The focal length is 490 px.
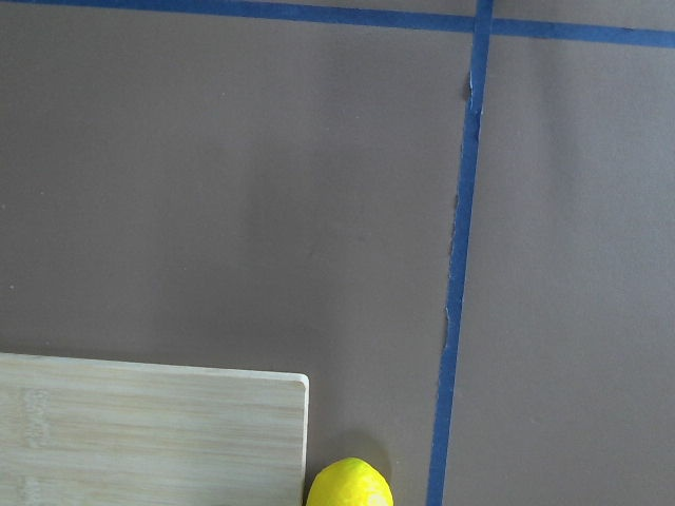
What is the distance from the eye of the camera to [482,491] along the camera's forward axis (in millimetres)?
314

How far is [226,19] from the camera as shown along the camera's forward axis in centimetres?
31.3

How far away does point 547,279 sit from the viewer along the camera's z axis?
308 mm

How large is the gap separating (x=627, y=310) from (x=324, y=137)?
0.722 ft

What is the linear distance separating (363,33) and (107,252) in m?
0.22

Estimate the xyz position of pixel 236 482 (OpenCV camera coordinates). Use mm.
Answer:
(-64, 146, 307)

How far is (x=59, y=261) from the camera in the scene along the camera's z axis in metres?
0.32

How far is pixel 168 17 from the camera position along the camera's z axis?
0.32 m

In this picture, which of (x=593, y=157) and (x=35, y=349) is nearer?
(x=593, y=157)

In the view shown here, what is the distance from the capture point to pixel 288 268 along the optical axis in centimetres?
31.6

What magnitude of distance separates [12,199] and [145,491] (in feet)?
0.69

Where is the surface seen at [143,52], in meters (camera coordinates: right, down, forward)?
(-0.126, -0.129, 0.316)

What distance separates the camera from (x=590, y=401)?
0.31 meters

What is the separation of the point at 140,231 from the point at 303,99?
5.37 inches

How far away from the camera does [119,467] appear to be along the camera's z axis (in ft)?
1.01

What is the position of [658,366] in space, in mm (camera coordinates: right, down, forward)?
(202, 72, 306)

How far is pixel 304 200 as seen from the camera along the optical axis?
31.4 centimetres

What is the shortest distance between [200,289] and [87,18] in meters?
0.19

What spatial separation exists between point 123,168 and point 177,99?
0.187 ft
